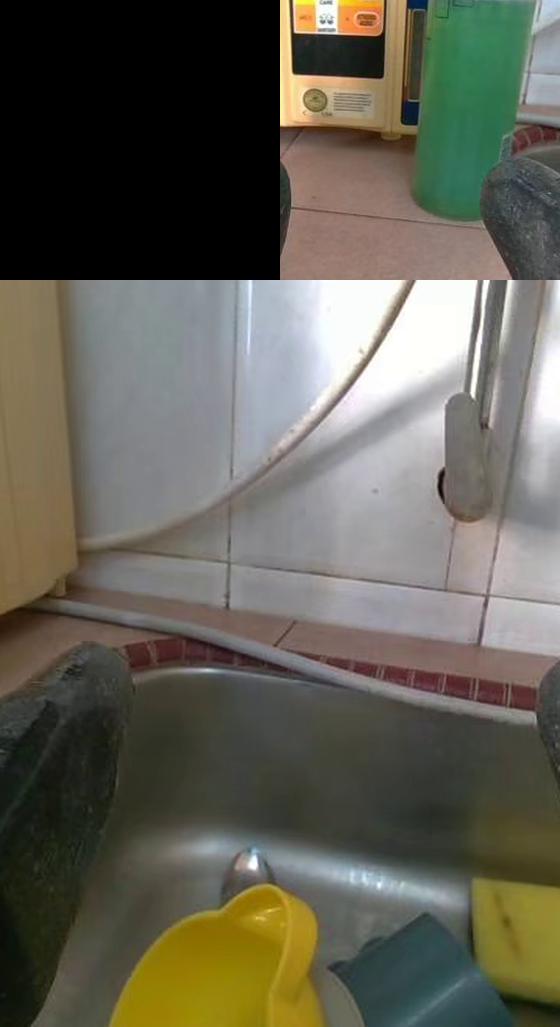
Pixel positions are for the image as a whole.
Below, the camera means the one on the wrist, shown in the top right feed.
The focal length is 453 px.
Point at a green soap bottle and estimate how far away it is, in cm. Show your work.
Location: (473, 64)
Edge pixels: (425, 40), (528, 50)
Apparent size = √((528 − 425)² + (50 − 40)²) = 103 px
Actual size ≈ 5.6 cm
Depth = focal length × actual size ÷ apparent size = 453 × 5.6 ÷ 103 = 24.6 cm
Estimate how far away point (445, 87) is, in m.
0.255
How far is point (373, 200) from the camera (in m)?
0.302
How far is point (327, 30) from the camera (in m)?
0.329
